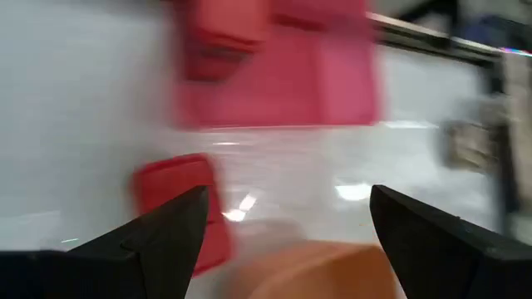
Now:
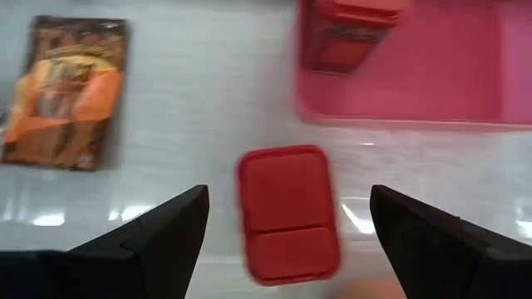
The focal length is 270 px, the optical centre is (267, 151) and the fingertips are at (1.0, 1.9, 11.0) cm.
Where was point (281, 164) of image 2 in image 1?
[179, 172]
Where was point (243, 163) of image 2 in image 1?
[141, 175]
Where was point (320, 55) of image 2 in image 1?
[197, 69]
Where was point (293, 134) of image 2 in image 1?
[175, 139]
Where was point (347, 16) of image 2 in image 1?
[218, 42]
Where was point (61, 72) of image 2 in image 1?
out of view
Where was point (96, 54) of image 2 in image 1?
out of view
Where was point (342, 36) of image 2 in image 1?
[216, 56]
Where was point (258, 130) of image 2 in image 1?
[138, 138]
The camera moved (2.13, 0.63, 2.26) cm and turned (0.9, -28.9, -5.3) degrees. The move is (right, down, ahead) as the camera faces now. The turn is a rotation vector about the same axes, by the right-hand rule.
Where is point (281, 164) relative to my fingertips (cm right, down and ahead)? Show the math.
Same point in image 1: (179, 172)
Lens distortion: small
With the camera's turn undone = (179, 172) rotated by (-0.9, 28.9, 5.3) degrees = (317, 174)
Disparity in x = 317 - 281 = 36 px
Pixels from centre = 317 - 267 = 50 px
Depth = (focal length * move right - pixels from centre * move ahead) / disparity = (270 * 2.13 - 50 * 2.26) / 36 = (575.1 - 113) / 36 = 462.1 / 36 = 12.8 cm
Right of the camera = (x - centre x) * depth / focal length = (281 - 267) * 12.8 / 270 = 0.7 cm
Down from the camera = (y - centre y) * depth / focal length = (164 - 151) * 12.8 / 270 = 0.6 cm
From the fingertips = (right, down, depth) - fingertips = (0.7, 0.6, 12.8) - (1.0, 1.9, 11.0) = (-0.3, -1.3, 1.8) cm
Between the fingers? no
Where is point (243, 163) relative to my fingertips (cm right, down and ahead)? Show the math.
Same point in image 1: (141, 175)
Lens distortion: small
With the camera's turn undone = (141, 175) rotated by (-0.9, 28.9, 5.3) degrees = (283, 172)
Disparity in x = 283 - 243 = 40 px
Pixels from centre = 283 - 267 = 16 px
Depth = (focal length * move right - pixels from centre * move ahead) / disparity = (270 * 2.13 - 16 * 2.26) / 40 = (575.1 - 36.16) / 40 = 538.94 / 40 = 13.5 cm
Right of the camera = (x - centre x) * depth / focal length = (243 - 267) * 13.5 / 270 = -1.2 cm
Down from the camera = (y - centre y) * depth / focal length = (163 - 151) * 13.5 / 270 = 0.6 cm
From the fingertips = (right, down, depth) - fingertips = (-1.2, 0.6, 13.5) - (1.0, 1.9, 11.0) = (-2.2, -1.3, 2.5) cm
Between the fingers? no
